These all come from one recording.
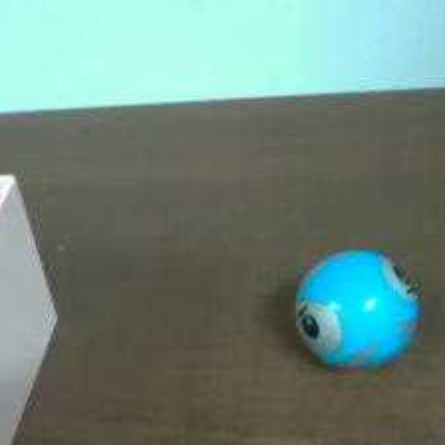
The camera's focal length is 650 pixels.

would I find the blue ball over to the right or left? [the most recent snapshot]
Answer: right
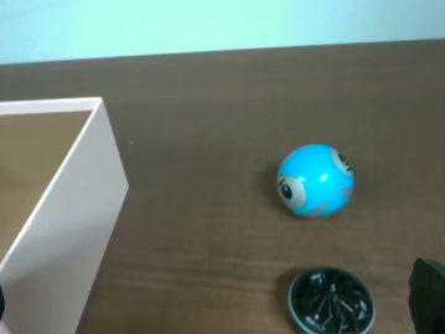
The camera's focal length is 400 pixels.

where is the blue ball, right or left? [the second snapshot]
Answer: right
